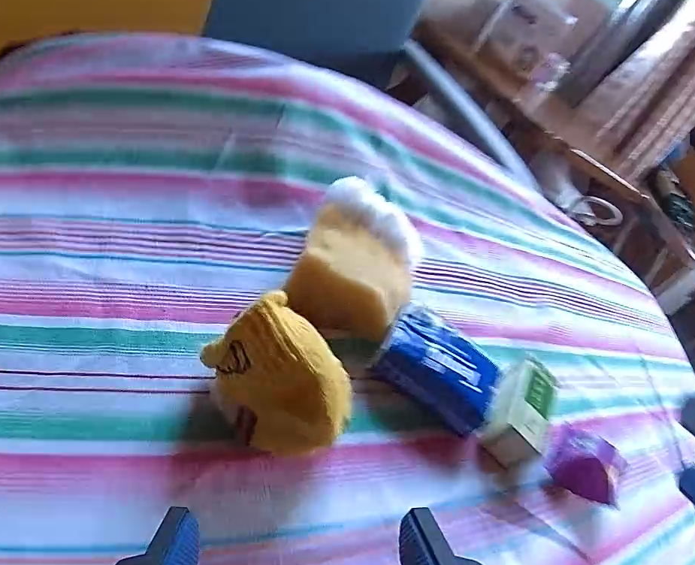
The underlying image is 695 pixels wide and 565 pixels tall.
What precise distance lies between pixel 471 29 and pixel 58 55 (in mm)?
1183

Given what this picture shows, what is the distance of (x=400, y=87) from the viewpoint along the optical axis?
918mm

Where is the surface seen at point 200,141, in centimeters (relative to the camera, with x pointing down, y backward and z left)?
(-10.2, -30.0, 9.7)

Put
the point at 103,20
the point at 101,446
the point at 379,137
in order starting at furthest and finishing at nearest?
the point at 103,20 → the point at 379,137 → the point at 101,446

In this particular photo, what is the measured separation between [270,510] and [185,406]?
6.2 centimetres

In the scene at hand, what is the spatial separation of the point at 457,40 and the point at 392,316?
3.577 feet

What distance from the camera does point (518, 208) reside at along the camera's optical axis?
0.497 m

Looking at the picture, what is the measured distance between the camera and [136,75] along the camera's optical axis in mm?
287

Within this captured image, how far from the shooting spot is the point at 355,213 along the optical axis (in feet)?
0.961

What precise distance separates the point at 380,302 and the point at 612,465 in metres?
0.197

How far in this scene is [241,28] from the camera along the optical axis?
28.17 inches

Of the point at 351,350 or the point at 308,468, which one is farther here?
the point at 351,350

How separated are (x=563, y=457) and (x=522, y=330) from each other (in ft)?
0.383

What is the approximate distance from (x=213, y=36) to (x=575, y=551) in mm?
855

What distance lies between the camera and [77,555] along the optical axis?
13.1 cm

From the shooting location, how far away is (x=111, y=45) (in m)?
0.318

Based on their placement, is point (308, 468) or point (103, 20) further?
point (103, 20)

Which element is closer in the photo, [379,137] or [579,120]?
[379,137]

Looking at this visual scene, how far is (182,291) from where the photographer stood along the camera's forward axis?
0.238 meters

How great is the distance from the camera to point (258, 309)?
163 mm

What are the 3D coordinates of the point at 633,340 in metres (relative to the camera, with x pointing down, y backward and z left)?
(0.049, -0.486, -0.352)

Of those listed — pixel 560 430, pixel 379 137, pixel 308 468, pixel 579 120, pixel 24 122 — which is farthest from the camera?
pixel 579 120

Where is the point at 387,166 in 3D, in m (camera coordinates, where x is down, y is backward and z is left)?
(-0.098, -0.380, -0.034)
